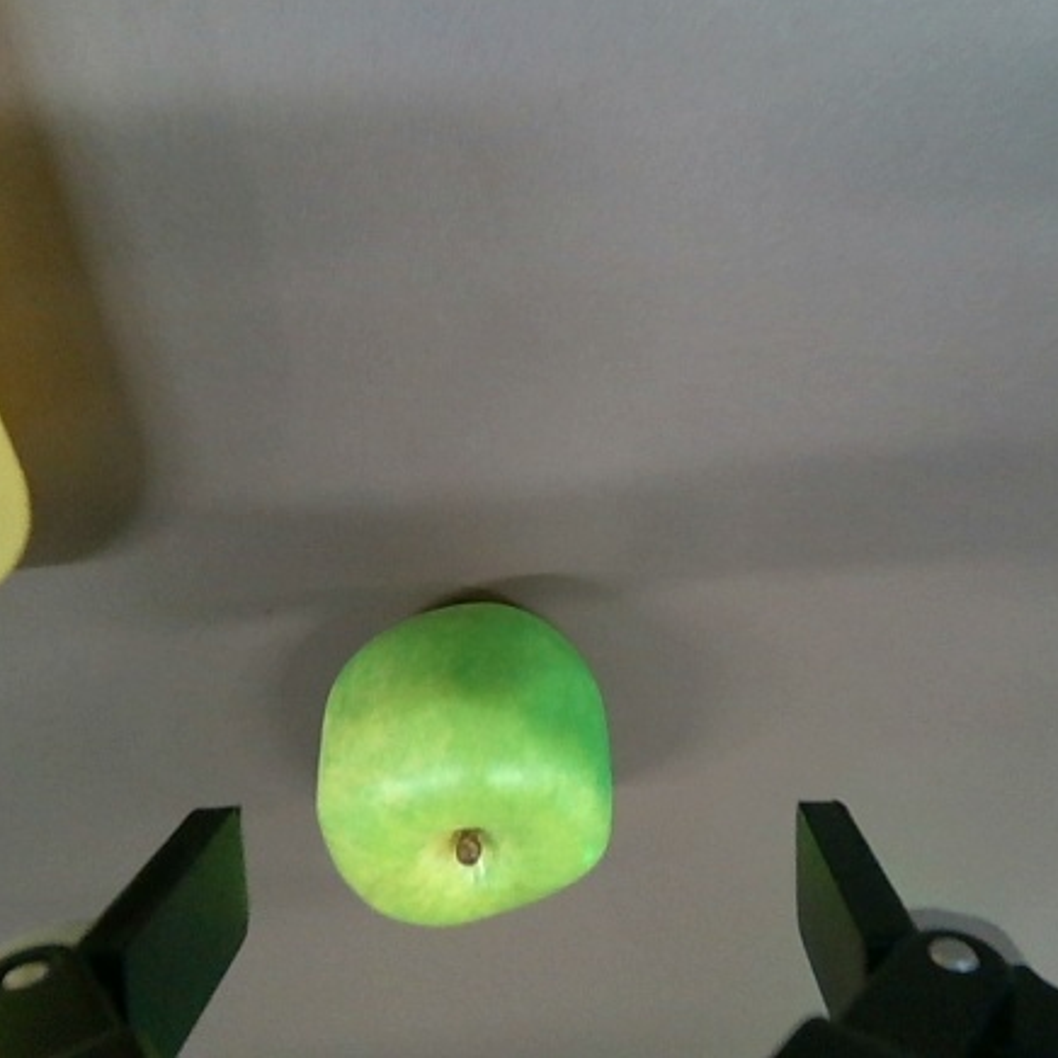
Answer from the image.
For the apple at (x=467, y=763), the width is 7.5 cm.
